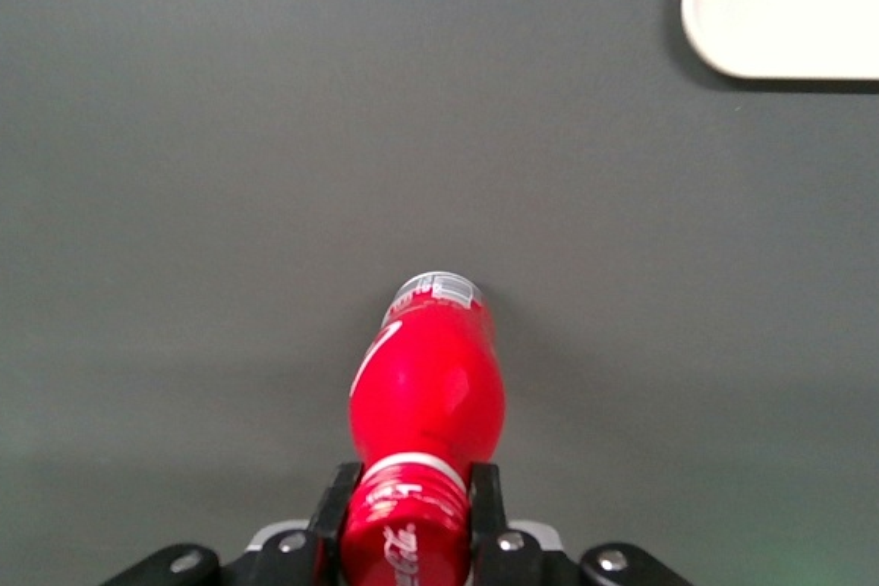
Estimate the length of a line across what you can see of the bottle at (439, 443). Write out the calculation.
True size ~ 4.4 cm
Edges: (354, 441), (496, 445)
Apparent size = sqrt((496 - 354)**2 + (445 - 441)**2) = 142 px
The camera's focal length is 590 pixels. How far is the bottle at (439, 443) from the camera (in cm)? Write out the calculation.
Distance from the camera = focal length * true size / apparent size = 590 * 4.4 / 142 = 18.3 cm
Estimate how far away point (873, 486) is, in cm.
33.1
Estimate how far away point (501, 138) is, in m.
0.297
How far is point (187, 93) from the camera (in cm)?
30.0
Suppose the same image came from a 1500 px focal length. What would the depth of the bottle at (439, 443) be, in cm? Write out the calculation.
Distance from the camera = focal length * true size / apparent size = 1500 * 4.4 / 142 = 46.5 cm
